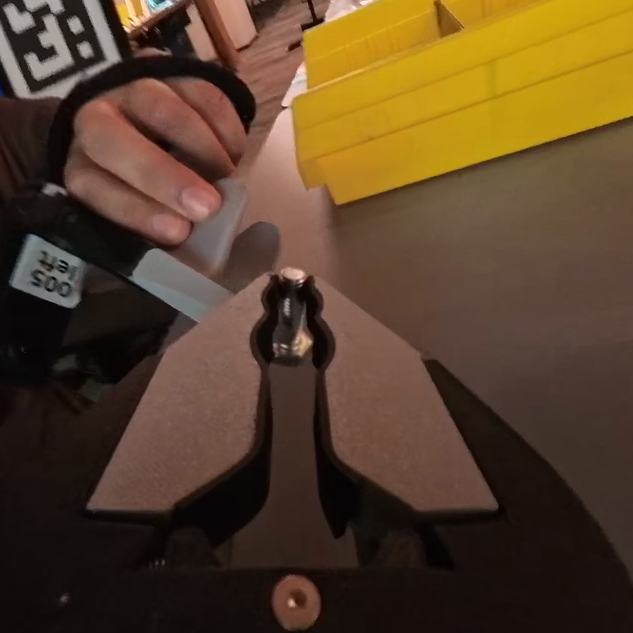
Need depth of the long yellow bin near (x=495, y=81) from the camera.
About 0.295 metres
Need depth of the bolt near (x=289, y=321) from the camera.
About 0.146 metres
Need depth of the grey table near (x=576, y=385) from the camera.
About 0.196 metres
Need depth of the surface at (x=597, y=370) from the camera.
About 0.198 metres
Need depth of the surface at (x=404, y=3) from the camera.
About 0.427 metres
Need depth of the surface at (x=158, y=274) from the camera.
About 0.154 metres
